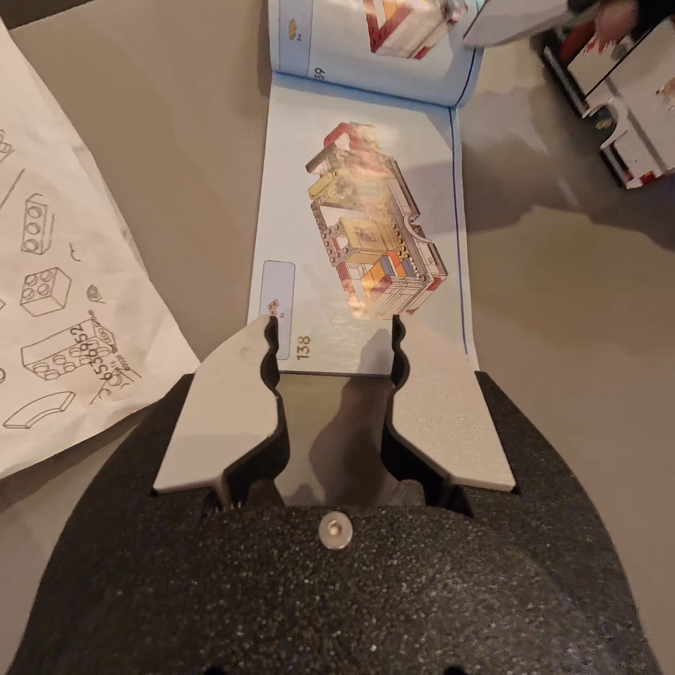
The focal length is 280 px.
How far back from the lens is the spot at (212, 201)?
Around 16.1 cm.
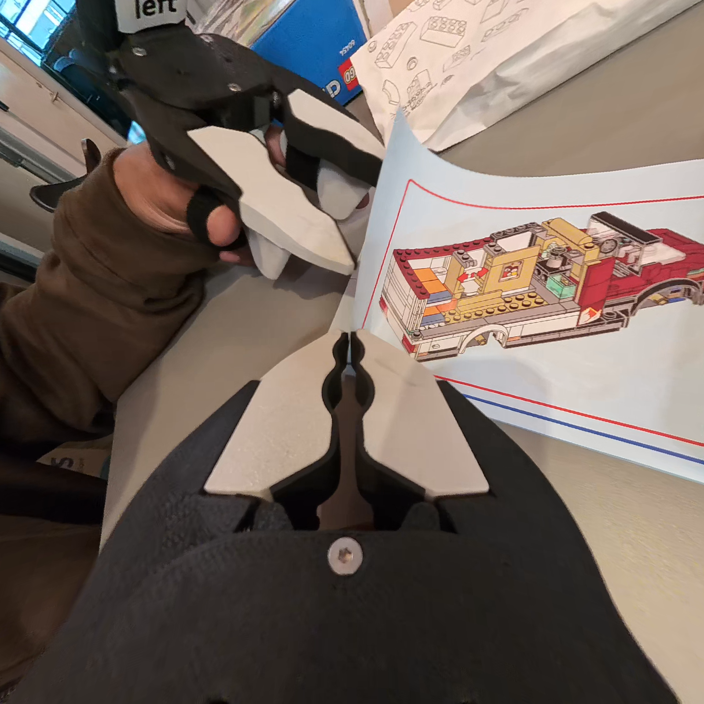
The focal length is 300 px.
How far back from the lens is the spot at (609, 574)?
Around 9.8 cm.
